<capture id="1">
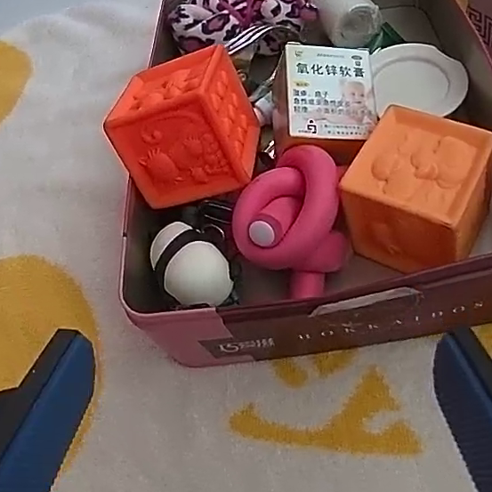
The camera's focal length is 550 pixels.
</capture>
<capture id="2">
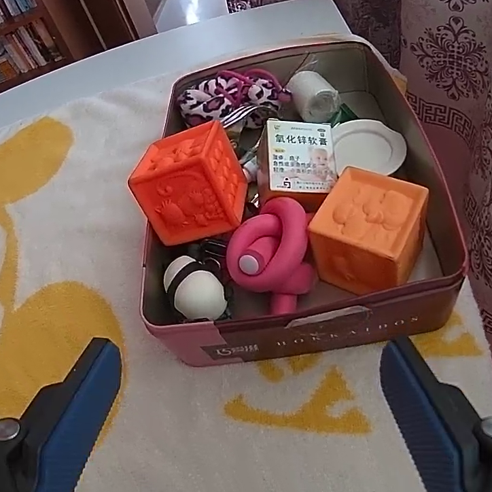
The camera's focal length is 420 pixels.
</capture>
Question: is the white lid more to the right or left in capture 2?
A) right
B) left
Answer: A

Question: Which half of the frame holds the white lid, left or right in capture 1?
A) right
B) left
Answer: A

